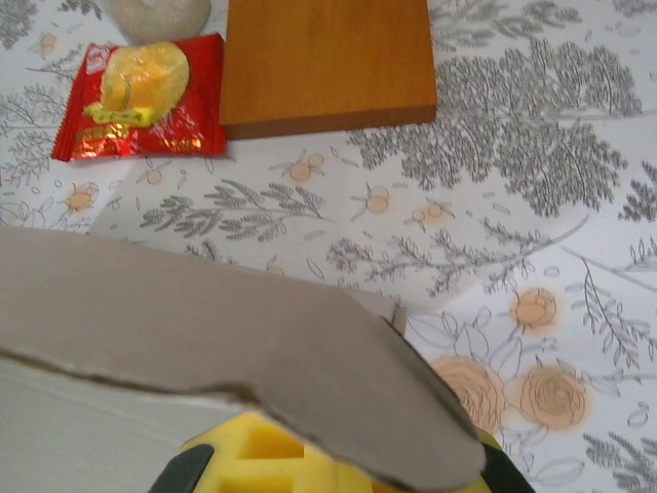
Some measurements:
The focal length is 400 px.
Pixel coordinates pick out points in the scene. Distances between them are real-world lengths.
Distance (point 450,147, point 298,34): 0.110 m
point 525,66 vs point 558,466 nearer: point 558,466
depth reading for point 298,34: 0.233 m
